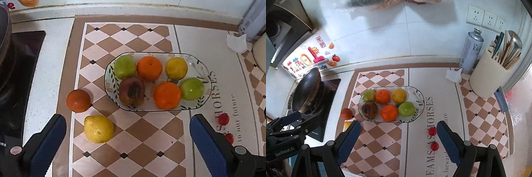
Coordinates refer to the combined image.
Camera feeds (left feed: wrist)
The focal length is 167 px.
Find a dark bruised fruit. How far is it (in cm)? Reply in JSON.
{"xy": [131, 90], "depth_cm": 34.1}
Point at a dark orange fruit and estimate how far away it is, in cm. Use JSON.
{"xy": [78, 100], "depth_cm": 34.1}
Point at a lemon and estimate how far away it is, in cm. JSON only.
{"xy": [98, 128], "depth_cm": 30.8}
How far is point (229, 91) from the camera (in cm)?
41.8
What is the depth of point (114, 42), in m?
0.480
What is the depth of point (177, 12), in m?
0.520
